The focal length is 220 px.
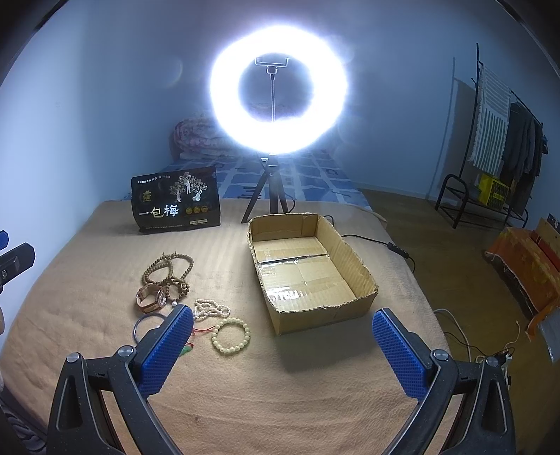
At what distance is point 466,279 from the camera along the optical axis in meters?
0.87

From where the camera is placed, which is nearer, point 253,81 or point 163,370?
point 163,370

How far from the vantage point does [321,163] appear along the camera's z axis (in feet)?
4.04

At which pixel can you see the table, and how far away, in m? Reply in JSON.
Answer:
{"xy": [243, 403], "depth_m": 0.202}

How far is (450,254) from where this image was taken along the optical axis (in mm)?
1077

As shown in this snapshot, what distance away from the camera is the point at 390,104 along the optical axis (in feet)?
4.67

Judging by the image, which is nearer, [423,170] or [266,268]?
[266,268]

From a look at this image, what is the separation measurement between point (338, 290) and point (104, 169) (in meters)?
0.88

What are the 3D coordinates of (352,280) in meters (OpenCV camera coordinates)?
(0.134, 0.097, 0.374)

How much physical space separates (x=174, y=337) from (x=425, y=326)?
0.41m

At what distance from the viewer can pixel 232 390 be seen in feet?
0.71

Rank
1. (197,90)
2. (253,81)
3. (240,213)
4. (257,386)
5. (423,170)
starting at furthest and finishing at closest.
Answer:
(423,170)
(197,90)
(240,213)
(253,81)
(257,386)

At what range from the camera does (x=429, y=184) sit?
5.777 ft

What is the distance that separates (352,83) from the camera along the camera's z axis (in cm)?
137.7

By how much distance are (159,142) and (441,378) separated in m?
1.30

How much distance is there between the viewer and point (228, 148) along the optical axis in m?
1.17

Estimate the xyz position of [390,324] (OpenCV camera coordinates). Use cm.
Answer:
(5.2, 4.5, 8.5)

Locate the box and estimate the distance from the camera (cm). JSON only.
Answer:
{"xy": [364, 280], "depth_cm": 34.2}

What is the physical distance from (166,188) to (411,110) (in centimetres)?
193.8
